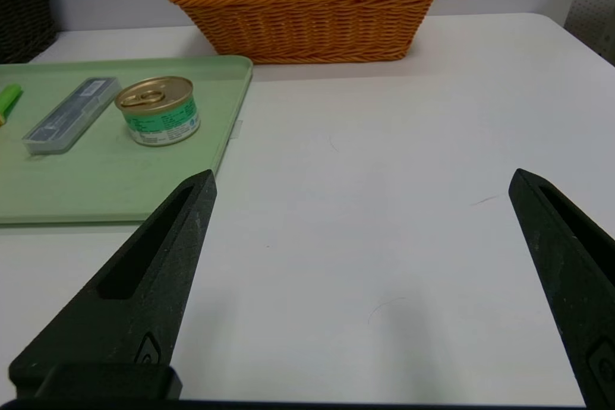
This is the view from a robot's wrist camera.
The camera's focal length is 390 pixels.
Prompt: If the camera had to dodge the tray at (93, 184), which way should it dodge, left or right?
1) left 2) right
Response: 2

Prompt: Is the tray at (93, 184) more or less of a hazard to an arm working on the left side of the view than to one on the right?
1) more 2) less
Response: 1

